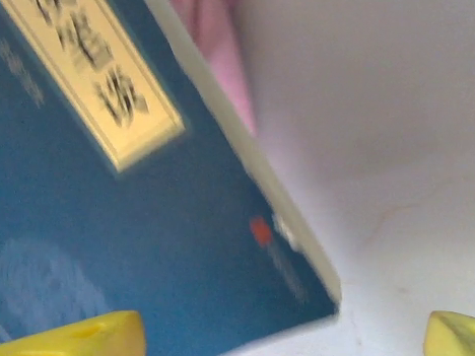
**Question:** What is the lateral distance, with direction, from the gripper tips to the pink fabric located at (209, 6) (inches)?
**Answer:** left by 1.9 in

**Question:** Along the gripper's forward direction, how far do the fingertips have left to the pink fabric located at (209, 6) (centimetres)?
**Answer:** 21.8 cm

